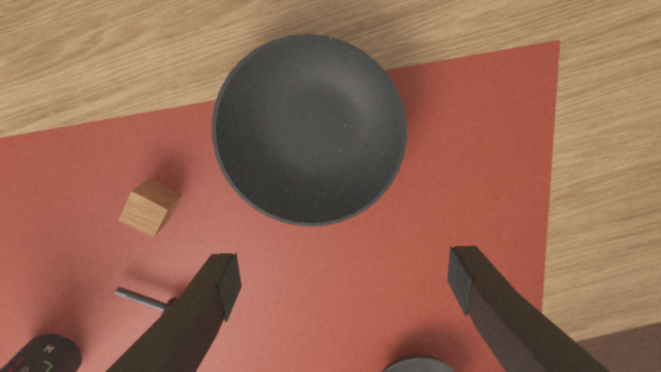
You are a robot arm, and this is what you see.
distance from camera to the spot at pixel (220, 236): 30.4 cm
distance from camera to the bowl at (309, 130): 26.7 cm
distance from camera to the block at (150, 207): 26.2 cm
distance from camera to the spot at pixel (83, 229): 30.0 cm
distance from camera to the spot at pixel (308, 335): 34.5 cm
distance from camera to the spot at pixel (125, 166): 28.0 cm
